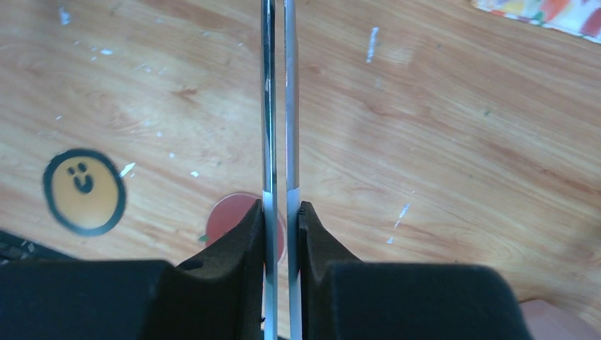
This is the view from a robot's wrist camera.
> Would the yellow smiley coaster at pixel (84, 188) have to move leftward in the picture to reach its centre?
no
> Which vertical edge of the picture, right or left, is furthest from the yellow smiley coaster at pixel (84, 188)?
right
